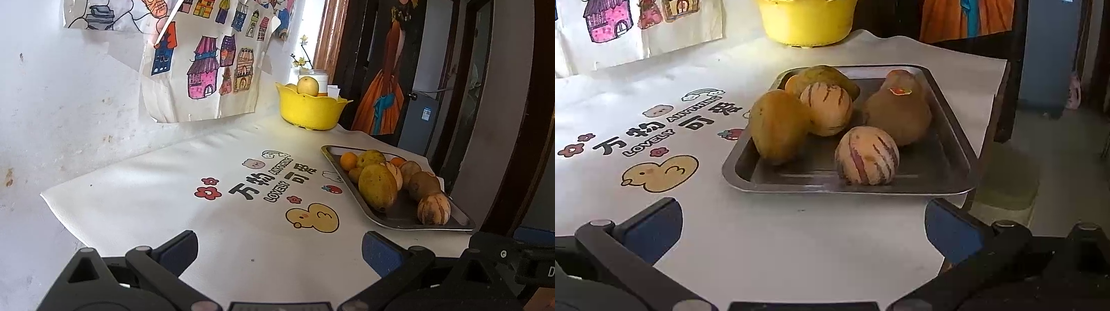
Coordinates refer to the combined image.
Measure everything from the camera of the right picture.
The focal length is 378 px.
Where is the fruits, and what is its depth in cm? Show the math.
Position in the image: (867, 155)
Edge pixels: (834, 155), (899, 155)
Span in the image = 899 - 834 = 65 px
Real span ≈ 4.6 cm
Depth = focal length · real span / span in the image = 378 · 4.6 / 65 = 26.8 cm
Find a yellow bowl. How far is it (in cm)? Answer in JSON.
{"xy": [807, 19], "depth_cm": 62.4}
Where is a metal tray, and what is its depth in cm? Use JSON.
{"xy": [953, 162], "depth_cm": 29.3}
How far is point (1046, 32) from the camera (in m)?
1.58
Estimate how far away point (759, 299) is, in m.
0.18
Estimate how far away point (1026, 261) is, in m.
0.07
